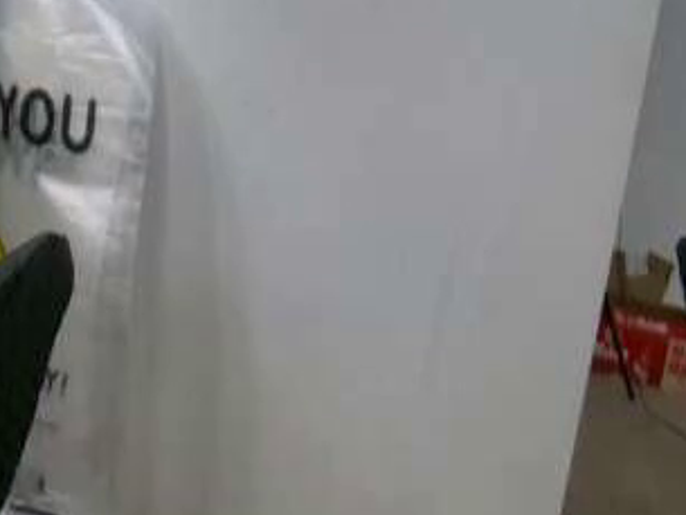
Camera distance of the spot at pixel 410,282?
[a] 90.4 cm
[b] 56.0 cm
b
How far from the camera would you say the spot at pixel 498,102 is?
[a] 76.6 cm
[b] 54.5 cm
b
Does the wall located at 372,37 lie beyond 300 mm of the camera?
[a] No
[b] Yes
b
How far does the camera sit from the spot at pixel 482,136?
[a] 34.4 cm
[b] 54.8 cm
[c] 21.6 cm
b
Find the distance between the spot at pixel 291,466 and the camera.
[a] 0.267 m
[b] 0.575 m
b
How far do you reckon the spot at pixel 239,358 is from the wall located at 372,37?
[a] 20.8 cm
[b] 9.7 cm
a
